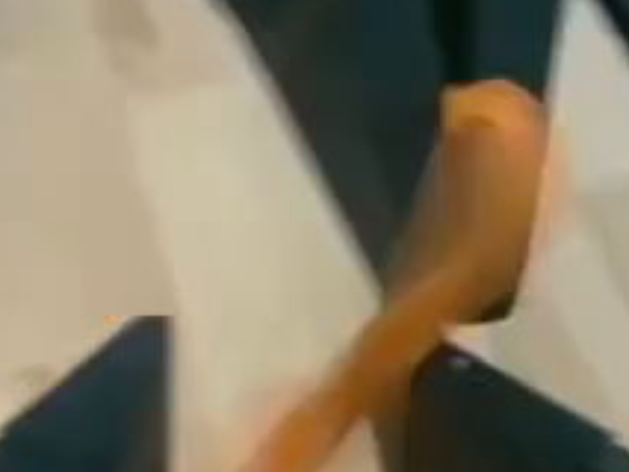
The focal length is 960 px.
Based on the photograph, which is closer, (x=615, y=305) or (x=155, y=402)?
(x=155, y=402)

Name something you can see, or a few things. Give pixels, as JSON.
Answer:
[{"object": "orange rubber band", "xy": [429, 320]}]

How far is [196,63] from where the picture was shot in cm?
38.5

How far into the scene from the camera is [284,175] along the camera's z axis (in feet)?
1.174

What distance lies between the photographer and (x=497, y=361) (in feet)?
1.061

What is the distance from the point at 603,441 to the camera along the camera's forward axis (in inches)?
3.14

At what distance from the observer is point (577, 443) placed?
3.10 inches

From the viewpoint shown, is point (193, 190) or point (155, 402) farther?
point (193, 190)

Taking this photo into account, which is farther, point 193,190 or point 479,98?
point 193,190

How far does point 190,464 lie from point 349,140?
211 mm

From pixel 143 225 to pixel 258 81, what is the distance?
3.06 inches

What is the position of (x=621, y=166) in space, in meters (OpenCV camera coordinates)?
(0.108, -0.025, 0.360)

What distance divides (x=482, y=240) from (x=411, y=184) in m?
0.013

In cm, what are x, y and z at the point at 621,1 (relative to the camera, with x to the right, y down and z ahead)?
(12.0, -9.3, 39.4)

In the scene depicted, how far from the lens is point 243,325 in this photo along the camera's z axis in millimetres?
329

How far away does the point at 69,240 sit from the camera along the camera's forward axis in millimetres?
345

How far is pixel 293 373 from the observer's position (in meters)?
0.321

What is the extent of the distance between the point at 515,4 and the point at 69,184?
0.892 ft
